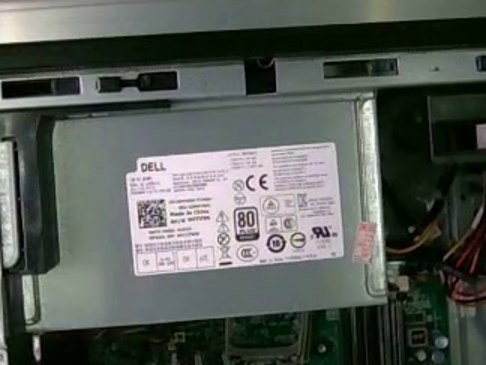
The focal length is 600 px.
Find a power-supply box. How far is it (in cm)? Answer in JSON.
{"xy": [210, 220], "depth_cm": 21.7}
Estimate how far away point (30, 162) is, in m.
0.203
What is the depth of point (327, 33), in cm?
20.7
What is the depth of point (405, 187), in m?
0.372
